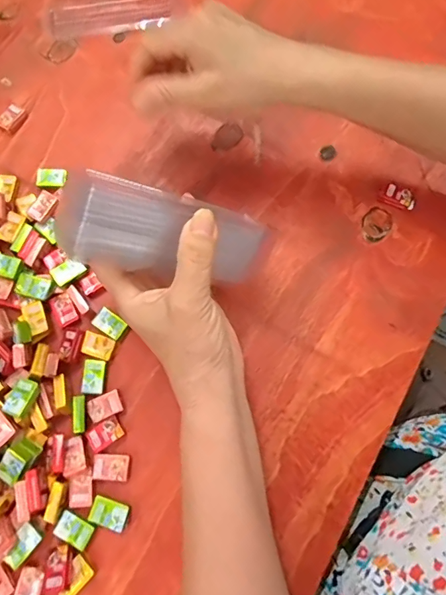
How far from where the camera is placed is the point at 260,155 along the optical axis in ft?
1.243

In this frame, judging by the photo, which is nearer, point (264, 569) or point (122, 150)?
point (264, 569)

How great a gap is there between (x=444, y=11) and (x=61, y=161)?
406mm

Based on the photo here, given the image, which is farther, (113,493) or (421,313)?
(421,313)

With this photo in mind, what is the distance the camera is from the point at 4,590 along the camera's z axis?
0.298 meters

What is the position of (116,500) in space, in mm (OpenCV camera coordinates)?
(-76, 142, 314)

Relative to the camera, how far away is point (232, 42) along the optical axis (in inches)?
10.34

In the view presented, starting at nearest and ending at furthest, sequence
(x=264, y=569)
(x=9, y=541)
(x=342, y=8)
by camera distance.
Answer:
(x=264, y=569) → (x=9, y=541) → (x=342, y=8)

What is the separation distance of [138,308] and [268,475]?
0.159 meters

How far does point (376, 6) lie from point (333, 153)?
0.176 m

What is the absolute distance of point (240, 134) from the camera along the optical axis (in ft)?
1.256

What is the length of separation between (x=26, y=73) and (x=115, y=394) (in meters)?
0.318

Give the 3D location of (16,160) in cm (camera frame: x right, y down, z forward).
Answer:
(-18.9, -12.5, 37.2)

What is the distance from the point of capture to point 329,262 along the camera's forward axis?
36.1cm

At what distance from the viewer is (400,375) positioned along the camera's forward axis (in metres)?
0.343

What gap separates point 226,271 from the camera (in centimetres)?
29.1

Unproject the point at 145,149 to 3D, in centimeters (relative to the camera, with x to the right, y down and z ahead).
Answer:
(-7.1, -13.6, 37.7)

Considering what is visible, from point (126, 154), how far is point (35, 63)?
140mm

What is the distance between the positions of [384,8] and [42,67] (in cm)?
34.8

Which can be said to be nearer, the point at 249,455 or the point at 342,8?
the point at 249,455

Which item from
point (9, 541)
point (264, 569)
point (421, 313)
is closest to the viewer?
point (264, 569)

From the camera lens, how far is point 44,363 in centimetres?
31.9

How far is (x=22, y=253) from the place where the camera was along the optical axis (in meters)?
0.338
